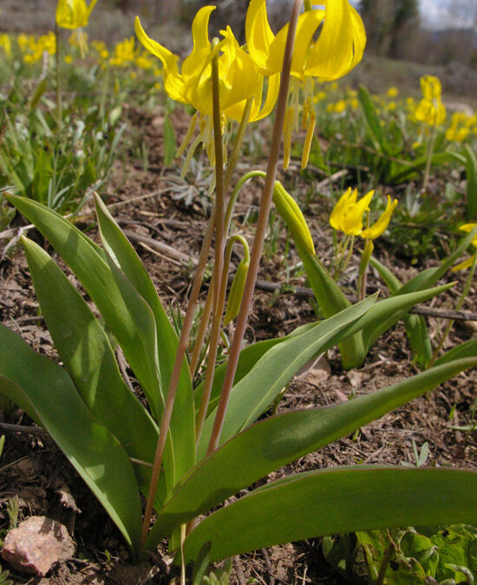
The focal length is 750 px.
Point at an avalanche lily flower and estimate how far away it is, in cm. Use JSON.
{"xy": [199, 81], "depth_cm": 31.7}
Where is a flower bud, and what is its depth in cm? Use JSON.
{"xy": [292, 217], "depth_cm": 36.0}
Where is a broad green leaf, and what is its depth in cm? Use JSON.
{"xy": [108, 304], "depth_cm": 37.9}
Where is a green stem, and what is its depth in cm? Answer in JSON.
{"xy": [174, 379], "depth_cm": 34.0}
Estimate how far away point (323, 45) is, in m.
0.306
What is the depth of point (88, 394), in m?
0.380
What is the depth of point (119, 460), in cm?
37.1
